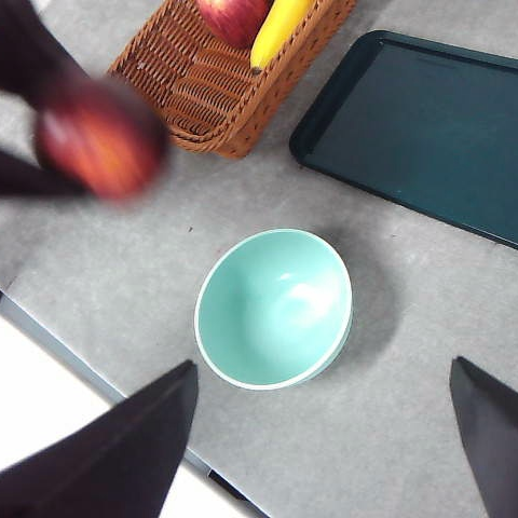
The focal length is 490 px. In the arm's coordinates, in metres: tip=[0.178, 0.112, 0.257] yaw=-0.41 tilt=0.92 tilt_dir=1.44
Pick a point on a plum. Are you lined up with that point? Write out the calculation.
Plum: at (100, 136)
Spot straight below the gripper: (444, 468)
Gap right in the image ~ -0.088 m
Gap up in the image ~ 0.096 m
Image right, in the arm's axes = (cos(yaw), sin(yaw)) = (cos(-0.41), sin(-0.41)) = (0.917, -0.399)
Image up, in the arm's axes = (-sin(yaw), cos(yaw)) = (0.399, 0.917)
Move = gap right * image right + gap up * image up = -0.088 * (0.917, -0.399) + 0.096 * (0.399, 0.917) = (-0.042, 0.123) m
New position = tip + move = (0.178, 0.112) + (-0.042, 0.123) = (0.136, 0.235) m
Distance to move = sqrt((-0.042)**2 + 0.123**2) = 0.130 m
Lined up (within 0.02 m)? 0.130 >= 0.02, so no
